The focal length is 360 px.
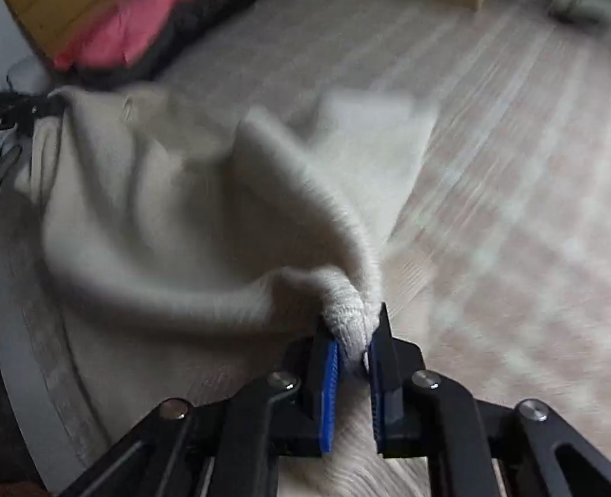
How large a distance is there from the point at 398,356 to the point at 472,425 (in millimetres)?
33

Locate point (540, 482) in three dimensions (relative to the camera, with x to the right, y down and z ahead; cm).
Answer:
(3.7, 4.1, 4.0)

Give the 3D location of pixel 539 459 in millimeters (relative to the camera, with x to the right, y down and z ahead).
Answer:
(39, 39, 44)

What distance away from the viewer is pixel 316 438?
0.06m

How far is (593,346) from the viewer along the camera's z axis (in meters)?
0.14

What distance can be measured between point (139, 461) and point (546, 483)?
7.6 cm

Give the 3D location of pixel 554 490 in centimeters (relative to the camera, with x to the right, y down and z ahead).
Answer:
(3.8, 4.1, 3.7)

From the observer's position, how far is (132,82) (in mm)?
355

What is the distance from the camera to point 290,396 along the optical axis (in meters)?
0.08

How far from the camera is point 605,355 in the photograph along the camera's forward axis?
0.13m

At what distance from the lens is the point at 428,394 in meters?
0.07

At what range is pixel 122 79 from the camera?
0.35 m

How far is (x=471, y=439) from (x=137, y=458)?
2.57 inches

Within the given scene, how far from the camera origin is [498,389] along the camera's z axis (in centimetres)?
14.7

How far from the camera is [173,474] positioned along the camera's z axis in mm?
54

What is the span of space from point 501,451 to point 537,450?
12mm
